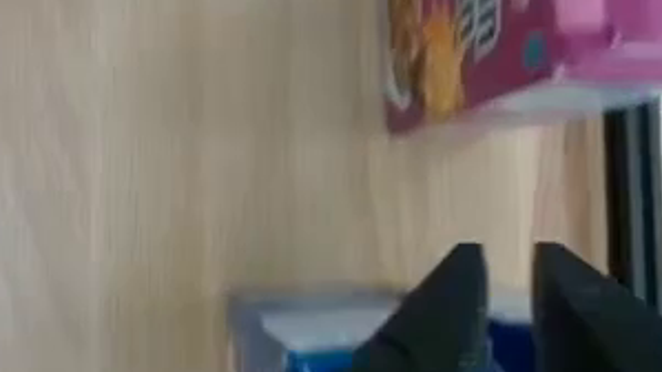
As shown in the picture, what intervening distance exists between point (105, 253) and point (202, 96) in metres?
0.059

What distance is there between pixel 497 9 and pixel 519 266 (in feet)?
0.437

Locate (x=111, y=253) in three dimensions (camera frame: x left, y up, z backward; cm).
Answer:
(6.7, -2.1, -24.3)

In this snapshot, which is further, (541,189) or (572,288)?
(541,189)

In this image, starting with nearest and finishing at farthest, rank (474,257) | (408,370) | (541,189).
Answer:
(408,370) → (474,257) → (541,189)

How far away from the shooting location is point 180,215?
24.7 cm

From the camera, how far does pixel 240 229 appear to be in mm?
251

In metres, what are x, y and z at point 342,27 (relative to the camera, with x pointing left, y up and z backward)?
(-0.005, 0.057, -0.261)

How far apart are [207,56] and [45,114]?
0.052 metres

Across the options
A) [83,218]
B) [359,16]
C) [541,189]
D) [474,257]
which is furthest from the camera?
[541,189]

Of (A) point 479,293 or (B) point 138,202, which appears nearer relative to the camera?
(A) point 479,293

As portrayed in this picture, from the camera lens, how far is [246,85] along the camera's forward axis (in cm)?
25.3

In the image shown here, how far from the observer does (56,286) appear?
9.43 inches

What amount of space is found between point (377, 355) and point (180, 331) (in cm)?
18.5

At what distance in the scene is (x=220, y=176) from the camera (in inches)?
9.85

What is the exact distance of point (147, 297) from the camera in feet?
0.801

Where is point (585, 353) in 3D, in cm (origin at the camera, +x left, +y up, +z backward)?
(-2.7, -1.8, -7.4)

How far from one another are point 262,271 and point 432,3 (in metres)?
0.106

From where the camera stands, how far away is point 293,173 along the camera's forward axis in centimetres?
25.5

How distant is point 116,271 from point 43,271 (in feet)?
0.068

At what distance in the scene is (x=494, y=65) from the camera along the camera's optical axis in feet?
0.558

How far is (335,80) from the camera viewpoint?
0.260 m

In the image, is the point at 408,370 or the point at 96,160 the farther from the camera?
the point at 96,160
